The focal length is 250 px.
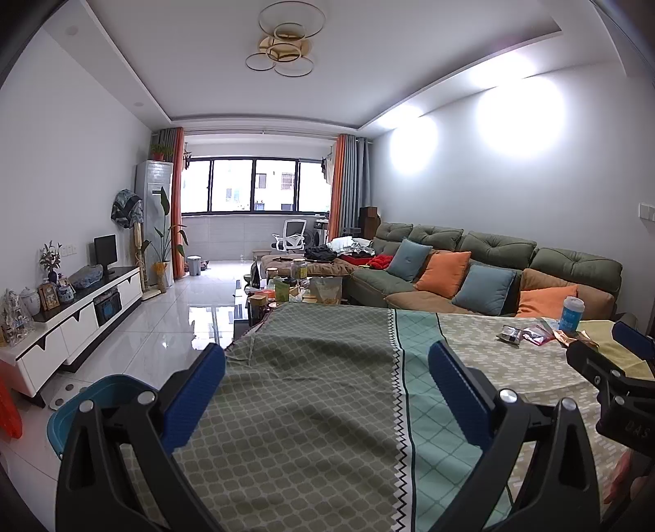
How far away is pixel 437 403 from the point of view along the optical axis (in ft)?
0.749

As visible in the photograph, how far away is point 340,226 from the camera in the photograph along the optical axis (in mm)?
3856

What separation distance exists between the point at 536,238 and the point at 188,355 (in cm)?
266.0

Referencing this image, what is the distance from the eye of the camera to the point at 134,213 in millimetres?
2207

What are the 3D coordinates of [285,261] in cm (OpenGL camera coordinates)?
(-43.9, 11.4, -249.9)

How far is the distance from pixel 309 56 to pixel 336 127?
175.8 centimetres

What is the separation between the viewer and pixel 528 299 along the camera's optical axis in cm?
111.6

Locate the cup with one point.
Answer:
(572, 313)

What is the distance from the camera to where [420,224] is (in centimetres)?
281.1

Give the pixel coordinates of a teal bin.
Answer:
(102, 399)

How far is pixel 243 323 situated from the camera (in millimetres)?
1236

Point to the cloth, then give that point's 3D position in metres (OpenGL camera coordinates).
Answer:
(311, 393), at (-0.018, -0.123, -0.236)

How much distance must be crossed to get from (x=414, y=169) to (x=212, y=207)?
143.55 inches

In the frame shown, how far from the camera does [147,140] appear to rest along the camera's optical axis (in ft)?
8.423

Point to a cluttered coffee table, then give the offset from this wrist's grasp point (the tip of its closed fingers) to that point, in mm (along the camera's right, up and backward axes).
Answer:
[287, 291], offset (-211, -58, -1122)

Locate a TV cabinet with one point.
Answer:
(78,315)

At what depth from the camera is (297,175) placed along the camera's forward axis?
4708mm

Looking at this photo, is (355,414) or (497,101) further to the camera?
(497,101)

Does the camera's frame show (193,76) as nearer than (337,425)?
No

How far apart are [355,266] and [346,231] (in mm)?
1163

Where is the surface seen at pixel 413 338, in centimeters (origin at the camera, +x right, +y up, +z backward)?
(13.7, -10.7, -38.5)

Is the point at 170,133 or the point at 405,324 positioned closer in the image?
the point at 405,324
